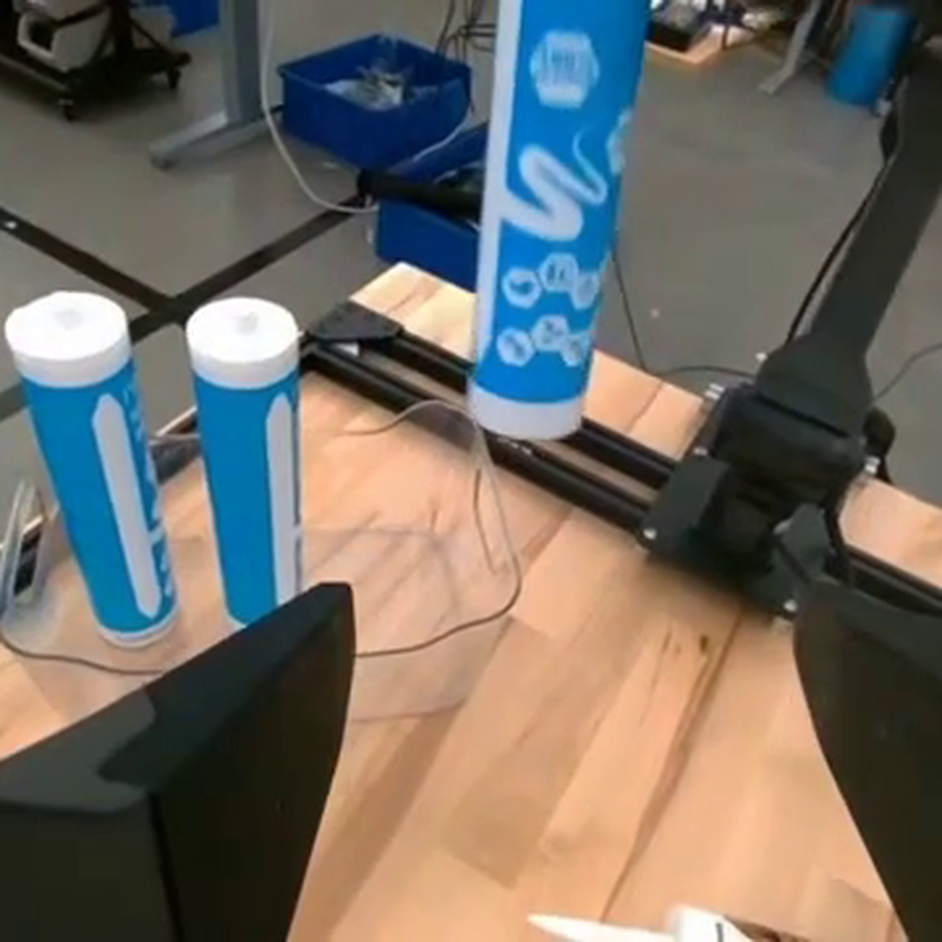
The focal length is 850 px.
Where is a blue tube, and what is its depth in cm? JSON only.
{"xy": [569, 40], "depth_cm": 24.7}
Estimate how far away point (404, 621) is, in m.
0.546
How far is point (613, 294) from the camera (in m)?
2.394
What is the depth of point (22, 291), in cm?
202.9
